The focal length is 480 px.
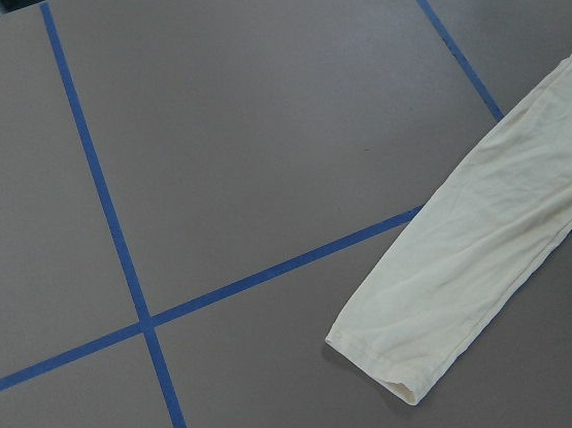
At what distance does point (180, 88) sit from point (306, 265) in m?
0.232

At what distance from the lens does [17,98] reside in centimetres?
50.1

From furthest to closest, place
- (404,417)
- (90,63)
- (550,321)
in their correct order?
(90,63), (550,321), (404,417)

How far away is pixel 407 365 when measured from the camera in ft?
1.339

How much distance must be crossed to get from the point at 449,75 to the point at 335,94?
124 millimetres

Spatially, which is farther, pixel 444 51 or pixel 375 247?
pixel 444 51

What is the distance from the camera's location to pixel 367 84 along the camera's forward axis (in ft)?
1.680

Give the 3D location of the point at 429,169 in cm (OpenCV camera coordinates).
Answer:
(14.1, -4.4, 47.8)

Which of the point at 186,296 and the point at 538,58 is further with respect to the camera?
the point at 538,58

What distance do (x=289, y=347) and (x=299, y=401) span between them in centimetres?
4.5

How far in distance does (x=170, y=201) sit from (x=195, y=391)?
0.178 m

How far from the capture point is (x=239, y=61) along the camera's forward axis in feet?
1.709

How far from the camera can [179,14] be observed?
542 millimetres

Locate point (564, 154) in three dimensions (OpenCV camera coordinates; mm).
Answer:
(276, -59, 482)

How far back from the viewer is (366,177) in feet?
1.556

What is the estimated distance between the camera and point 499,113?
1.646 ft

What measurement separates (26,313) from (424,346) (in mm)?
353

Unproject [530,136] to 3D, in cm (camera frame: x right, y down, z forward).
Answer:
(24.5, -7.8, 48.8)

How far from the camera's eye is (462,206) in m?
0.462

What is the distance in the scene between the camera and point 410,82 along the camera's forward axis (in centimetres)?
51.3

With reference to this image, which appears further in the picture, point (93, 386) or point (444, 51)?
point (444, 51)

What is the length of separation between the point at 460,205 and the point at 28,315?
1.349ft

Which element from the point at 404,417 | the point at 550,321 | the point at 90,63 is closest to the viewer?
the point at 404,417
